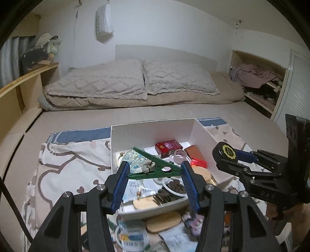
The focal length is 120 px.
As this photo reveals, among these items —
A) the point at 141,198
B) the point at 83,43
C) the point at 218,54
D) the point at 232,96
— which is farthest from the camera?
the point at 218,54

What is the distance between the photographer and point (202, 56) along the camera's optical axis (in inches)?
43.62

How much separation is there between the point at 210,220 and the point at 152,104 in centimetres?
77.3

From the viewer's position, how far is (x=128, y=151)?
1.347ft

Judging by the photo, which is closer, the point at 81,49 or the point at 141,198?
the point at 141,198

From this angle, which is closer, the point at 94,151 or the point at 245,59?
the point at 94,151

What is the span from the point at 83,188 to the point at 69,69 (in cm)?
106.1

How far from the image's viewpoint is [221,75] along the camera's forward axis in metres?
1.21

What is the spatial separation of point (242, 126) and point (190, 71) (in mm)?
609

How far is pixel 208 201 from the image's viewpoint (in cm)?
6.3

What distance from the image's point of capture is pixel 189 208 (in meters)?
0.23

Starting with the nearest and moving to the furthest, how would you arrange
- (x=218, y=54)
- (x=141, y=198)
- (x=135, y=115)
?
(x=141, y=198) → (x=135, y=115) → (x=218, y=54)

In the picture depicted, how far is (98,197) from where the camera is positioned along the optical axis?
2.42 inches

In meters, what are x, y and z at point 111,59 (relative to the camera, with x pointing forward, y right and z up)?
(0.912, -0.379, 0.592)

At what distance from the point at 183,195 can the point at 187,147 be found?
8.90 inches

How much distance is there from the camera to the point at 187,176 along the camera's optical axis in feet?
0.30

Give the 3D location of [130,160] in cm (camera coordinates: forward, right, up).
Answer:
(37.6, -8.0, -11.2)

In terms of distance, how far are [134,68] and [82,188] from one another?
0.83m

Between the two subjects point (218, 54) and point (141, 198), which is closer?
point (141, 198)

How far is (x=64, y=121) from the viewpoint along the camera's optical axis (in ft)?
1.76

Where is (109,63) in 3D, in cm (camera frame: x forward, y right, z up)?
(84.4, -37.1, 51.8)

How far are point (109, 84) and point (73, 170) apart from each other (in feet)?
1.86

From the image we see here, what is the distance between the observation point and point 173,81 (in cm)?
83.8
